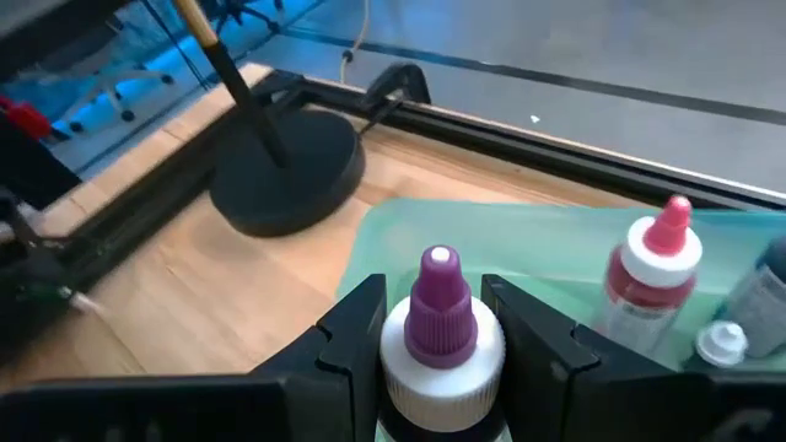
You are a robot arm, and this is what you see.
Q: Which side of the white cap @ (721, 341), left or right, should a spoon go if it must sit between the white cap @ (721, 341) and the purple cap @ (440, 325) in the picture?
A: Left.
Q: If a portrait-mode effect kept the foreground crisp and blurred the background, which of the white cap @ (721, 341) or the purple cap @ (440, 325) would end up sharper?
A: The purple cap.
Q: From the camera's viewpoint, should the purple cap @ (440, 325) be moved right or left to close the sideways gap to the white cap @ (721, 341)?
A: Right.
